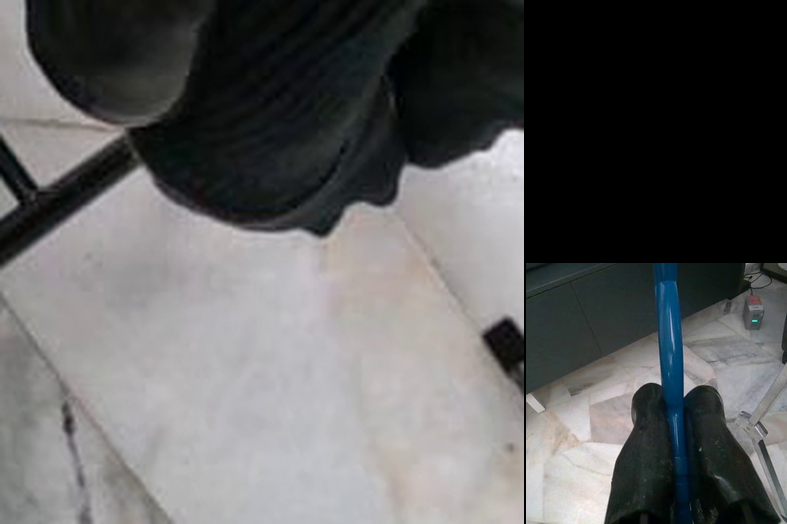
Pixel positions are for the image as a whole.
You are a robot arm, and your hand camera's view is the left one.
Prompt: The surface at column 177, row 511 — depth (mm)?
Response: 722

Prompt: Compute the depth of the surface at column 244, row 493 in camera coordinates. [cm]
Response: 71.4

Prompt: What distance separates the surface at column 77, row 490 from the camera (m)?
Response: 0.726

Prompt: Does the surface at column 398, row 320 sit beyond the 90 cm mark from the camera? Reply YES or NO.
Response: NO

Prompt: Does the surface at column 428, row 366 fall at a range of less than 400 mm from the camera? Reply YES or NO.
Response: NO

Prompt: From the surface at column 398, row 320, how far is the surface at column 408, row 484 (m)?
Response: 0.107

